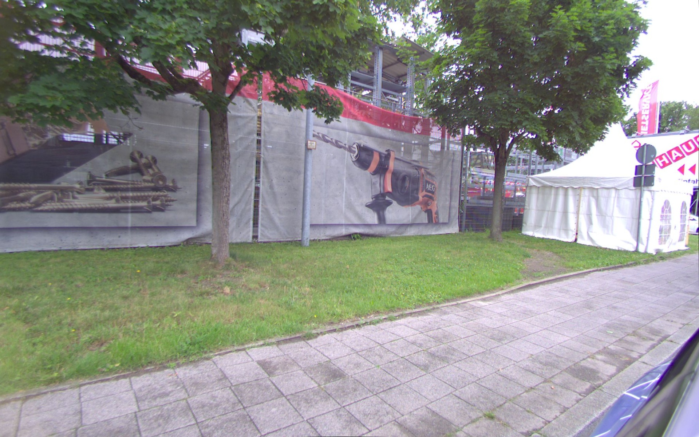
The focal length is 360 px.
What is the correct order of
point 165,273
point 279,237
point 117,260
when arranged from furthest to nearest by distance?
point 279,237, point 117,260, point 165,273

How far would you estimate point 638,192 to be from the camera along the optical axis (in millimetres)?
11459

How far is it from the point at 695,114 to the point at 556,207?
6759cm

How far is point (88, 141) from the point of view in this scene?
6722 mm

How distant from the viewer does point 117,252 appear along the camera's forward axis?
652cm

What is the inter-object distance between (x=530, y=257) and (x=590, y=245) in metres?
3.91

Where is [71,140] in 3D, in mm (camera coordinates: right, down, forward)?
(-4961, -1290, 6559)

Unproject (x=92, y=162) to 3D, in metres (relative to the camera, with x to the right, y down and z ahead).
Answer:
(-4.72, -0.92, 6.76)

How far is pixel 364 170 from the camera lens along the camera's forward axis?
10659 millimetres

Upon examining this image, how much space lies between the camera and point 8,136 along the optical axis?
6.07 meters

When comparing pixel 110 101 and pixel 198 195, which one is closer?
pixel 110 101

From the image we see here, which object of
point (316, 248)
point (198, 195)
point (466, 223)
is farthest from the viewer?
point (466, 223)

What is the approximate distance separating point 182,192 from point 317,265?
3.45m

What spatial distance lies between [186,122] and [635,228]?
1339 cm

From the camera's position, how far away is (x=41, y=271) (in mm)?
4938

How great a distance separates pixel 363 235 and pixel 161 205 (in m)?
5.55

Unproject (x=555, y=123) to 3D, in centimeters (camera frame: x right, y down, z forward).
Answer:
(512, -212, 878)

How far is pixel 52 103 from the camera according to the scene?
136 inches

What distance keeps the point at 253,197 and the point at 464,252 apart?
5.73 m

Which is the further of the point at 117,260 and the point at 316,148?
the point at 316,148

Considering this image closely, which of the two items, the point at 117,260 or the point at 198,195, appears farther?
the point at 198,195

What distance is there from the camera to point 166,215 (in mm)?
7614

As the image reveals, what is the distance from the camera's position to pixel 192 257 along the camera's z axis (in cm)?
668
